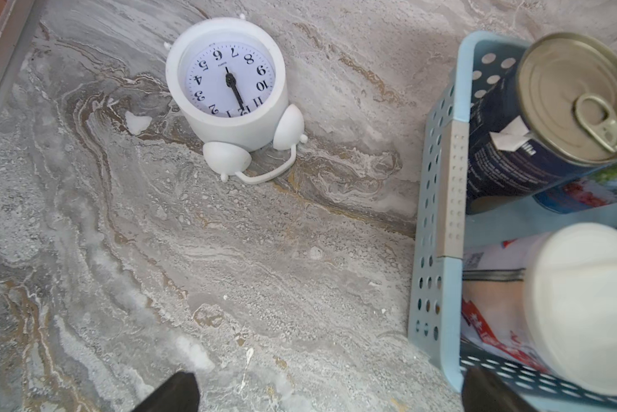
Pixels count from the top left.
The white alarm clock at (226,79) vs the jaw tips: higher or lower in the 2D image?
higher
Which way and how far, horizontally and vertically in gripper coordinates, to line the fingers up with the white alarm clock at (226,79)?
3.1 inches left / 3.1 inches up
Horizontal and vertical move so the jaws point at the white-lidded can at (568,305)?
3.8 inches right / 0.3 inches up
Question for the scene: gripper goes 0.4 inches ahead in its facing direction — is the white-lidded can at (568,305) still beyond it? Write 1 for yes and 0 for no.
1
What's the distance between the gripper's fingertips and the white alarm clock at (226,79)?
around 8.2 inches
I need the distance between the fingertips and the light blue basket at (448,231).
around 3.9 inches
